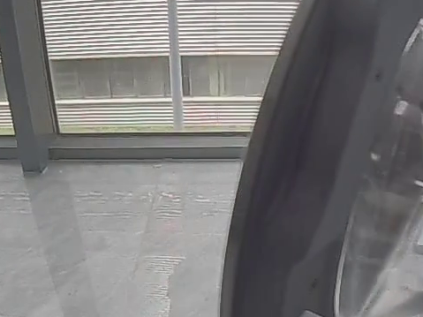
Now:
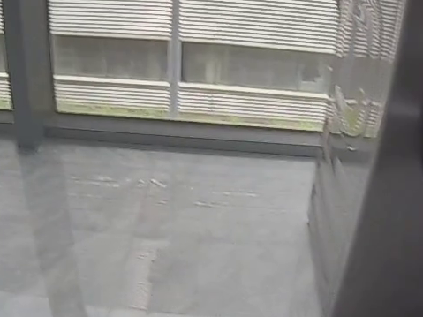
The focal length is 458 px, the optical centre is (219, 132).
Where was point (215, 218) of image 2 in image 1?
[222, 225]
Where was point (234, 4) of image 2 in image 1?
[232, 16]
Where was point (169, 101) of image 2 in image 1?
[174, 116]
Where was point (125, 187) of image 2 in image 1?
[132, 202]
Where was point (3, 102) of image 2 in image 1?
[7, 129]
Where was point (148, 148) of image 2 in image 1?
[152, 162]
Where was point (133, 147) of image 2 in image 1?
[137, 161]
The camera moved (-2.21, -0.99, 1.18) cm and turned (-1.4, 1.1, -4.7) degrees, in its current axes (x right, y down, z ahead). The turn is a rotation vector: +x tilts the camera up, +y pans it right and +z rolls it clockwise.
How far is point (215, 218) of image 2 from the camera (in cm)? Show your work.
Same point in image 1: (222, 225)
Lens distortion: small
With the camera's turn undone = (222, 225) rotated by (1.4, -1.1, 4.7) degrees = (206, 213)
Disparity in x = 206 - 215 = -9 px, too small to triangulate
Depth ≈ 108.3 cm
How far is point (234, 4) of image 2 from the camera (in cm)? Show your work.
Same point in image 1: (232, 16)
Lens distortion: small
With the camera's turn undone = (232, 16) rotated by (1.4, -1.1, 4.7) degrees = (233, 5)
Disparity in x = 233 - 234 = -1 px, too small to triangulate
Depth ≈ 126.6 cm
